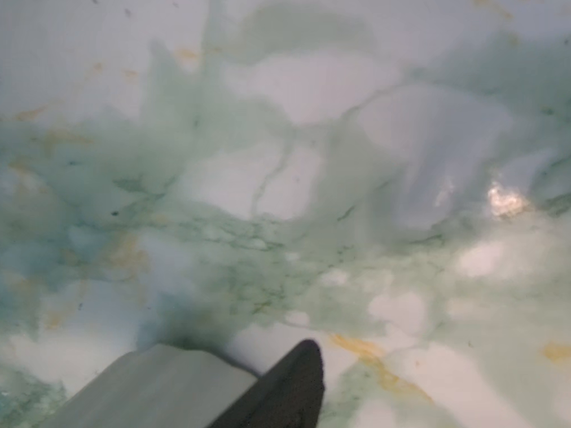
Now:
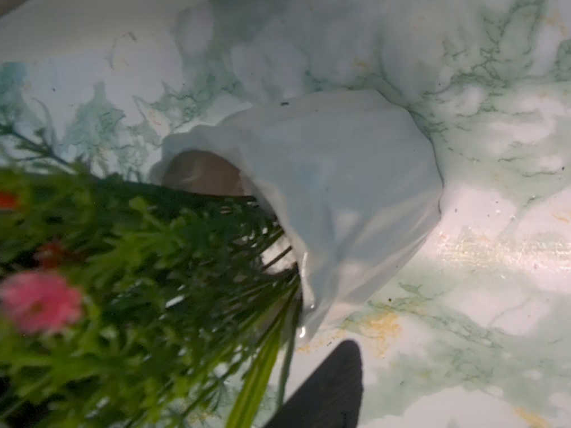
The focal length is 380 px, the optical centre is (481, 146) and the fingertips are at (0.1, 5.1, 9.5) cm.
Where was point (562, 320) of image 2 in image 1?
[344, 177]
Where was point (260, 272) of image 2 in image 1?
out of view
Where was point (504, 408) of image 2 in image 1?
[318, 340]
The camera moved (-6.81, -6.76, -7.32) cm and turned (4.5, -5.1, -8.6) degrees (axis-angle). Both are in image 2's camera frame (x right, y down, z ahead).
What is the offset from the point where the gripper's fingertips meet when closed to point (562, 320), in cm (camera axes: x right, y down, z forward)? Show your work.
Match in image 1: (344, 177)
Lens distortion: small
Corrected for the turn = (344, 177) rotated by (-4.5, 5.1, 8.6) degrees = (375, 188)
Shift in x = 375 - 562 = -187 px
Pixels from centre = 375 - 481 = -106 px
Depth = (focal length * move right - pixels from centre * move ahead) / shift = (380 * (-6.81) - (-106) * (-7.32)) / (-187) = (-2587.8 - 775.92) / (-187) = -3363.72 / (-187) = 18.0 cm
Right of the camera: about 3.8 cm
Down from the camera: about 7.7 cm
From the fingertips = (right, down, depth) - fingertips = (3.8, 7.7, 18.0) - (0.1, 5.1, 9.5) = (3.7, 2.6, 8.5) cm
Between the fingers? no
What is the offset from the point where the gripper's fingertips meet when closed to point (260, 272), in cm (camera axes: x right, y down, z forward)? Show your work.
Match in image 1: out of view, so can't triangulate
Estimated depth: about 12.6 cm
Right of the camera: about -7.4 cm
Down from the camera: about 3.9 cm
From the fingertips = (right, down, depth) - fingertips = (-7.4, 3.9, 12.6) - (0.1, 5.1, 9.5) = (-7.5, -1.2, 3.1) cm
Between the fingers? no
